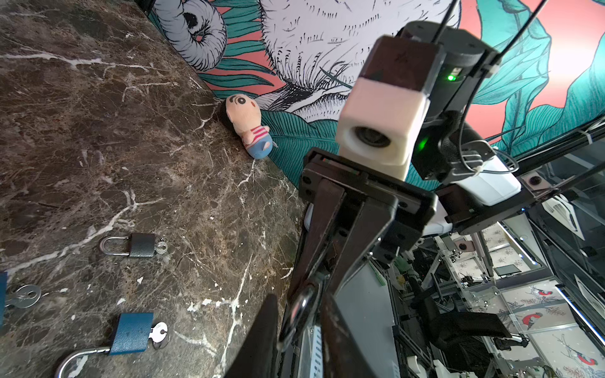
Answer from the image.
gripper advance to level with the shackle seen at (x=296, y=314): 0.01 m
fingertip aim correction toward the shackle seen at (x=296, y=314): 0.00 m right, 0.02 m down
